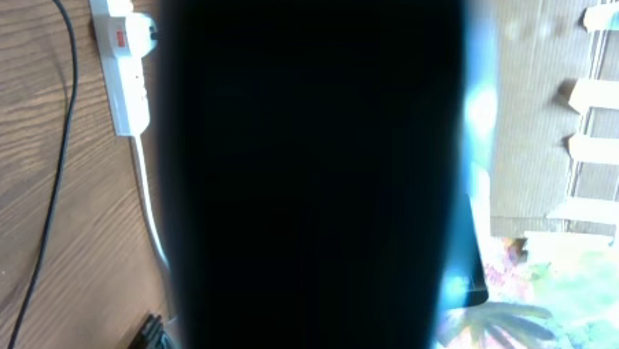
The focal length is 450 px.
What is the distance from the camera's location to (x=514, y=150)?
925mm

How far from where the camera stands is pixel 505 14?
0.83m

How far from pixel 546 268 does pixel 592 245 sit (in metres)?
0.11

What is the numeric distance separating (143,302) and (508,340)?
900 millimetres

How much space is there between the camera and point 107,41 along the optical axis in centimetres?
50.4

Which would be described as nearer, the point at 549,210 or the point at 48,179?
the point at 48,179

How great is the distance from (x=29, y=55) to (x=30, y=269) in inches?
8.03

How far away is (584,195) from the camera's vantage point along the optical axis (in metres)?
0.95

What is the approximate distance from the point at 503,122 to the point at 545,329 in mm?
542

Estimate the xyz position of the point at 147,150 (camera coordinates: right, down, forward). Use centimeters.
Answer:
(-23.7, -3.5, 64.2)

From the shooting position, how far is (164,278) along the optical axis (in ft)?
2.34

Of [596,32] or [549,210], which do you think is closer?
[596,32]

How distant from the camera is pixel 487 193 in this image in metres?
0.97

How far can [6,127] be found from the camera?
1.255 ft

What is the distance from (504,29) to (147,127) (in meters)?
0.67

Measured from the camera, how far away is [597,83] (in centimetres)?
85.3

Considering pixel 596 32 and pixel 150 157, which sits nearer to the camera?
pixel 150 157

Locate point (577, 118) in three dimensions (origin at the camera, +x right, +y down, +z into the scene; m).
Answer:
(0.525, -0.110, 0.886)

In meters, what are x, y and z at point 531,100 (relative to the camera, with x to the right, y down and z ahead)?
(0.436, -0.145, 0.882)

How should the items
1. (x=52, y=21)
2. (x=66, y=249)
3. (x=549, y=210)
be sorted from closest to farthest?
(x=52, y=21)
(x=66, y=249)
(x=549, y=210)

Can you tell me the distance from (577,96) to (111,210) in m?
0.85

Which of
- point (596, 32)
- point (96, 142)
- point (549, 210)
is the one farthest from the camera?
point (549, 210)

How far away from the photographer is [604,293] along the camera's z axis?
3.415 feet
